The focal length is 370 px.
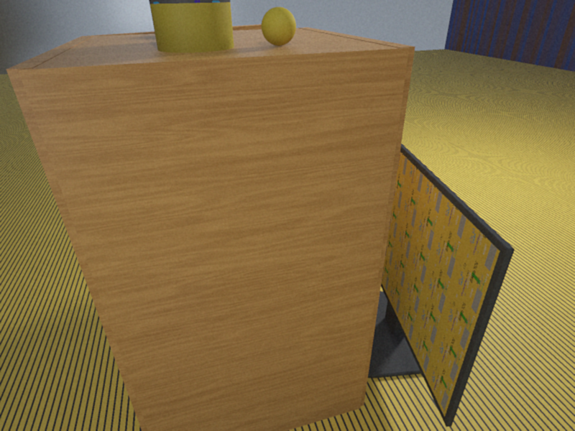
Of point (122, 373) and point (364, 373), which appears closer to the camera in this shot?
point (122, 373)

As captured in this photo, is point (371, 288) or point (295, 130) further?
point (371, 288)

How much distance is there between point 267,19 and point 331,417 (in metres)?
0.60

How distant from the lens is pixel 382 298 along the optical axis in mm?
852

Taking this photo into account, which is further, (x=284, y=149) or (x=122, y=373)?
(x=122, y=373)

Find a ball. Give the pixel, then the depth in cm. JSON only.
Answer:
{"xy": [278, 26], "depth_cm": 35.9}

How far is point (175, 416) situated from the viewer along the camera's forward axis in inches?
20.04

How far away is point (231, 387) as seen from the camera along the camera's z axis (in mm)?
513

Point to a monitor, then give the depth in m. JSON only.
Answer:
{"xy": [435, 286], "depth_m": 0.534}

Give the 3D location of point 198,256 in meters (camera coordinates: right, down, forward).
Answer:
(-0.095, 0.044, 0.396)

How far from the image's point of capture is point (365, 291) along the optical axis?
0.50 m

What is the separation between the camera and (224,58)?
12.18 inches

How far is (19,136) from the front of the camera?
1973 mm

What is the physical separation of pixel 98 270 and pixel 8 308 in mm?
686

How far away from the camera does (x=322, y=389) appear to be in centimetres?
57.7

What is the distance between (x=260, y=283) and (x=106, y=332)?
17.9cm

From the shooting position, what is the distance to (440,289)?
519 millimetres

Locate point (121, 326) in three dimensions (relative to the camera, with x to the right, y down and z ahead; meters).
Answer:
(-0.183, 0.123, 0.411)

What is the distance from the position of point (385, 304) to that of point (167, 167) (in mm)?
643
